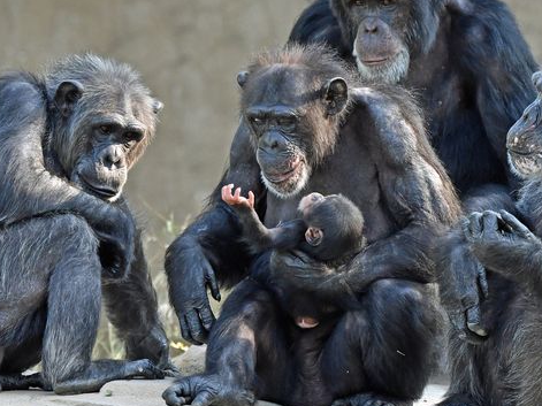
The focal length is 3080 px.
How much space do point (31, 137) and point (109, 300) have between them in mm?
1483

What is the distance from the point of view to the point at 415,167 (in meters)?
13.4

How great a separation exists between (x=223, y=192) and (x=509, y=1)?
34.9ft

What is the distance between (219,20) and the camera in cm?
2392

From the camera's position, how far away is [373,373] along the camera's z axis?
1316 centimetres

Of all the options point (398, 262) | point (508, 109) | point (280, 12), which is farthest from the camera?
point (280, 12)

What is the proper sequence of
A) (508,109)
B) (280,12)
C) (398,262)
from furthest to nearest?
1. (280,12)
2. (508,109)
3. (398,262)

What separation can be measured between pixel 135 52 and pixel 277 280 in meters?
10.8

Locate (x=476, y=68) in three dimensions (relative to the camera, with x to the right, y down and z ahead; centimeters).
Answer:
(107, -70, 1602)

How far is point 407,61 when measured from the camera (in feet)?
51.6

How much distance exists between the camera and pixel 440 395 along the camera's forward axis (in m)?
15.3

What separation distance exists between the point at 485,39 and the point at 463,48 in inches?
5.9

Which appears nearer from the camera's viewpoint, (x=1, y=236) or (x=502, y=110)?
(x=1, y=236)

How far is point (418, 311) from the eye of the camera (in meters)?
12.8

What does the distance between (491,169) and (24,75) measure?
3037mm

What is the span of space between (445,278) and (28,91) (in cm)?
240

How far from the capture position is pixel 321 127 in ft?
44.3

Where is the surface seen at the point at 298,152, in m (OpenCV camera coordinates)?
(0.12, -0.22, 13.35)

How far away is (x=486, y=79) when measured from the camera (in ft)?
52.2

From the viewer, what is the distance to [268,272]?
13.6m

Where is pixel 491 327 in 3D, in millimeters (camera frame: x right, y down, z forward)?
(905, 509, 12587)

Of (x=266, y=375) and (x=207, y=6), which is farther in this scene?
(x=207, y=6)
